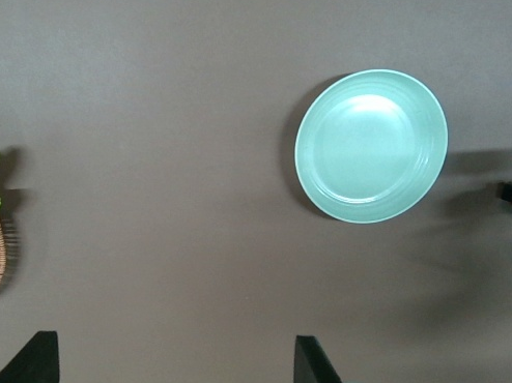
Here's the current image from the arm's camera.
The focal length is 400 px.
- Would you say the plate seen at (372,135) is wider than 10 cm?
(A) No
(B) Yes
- (B)
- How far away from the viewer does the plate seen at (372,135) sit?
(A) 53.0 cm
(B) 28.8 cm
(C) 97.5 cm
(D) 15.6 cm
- (A)
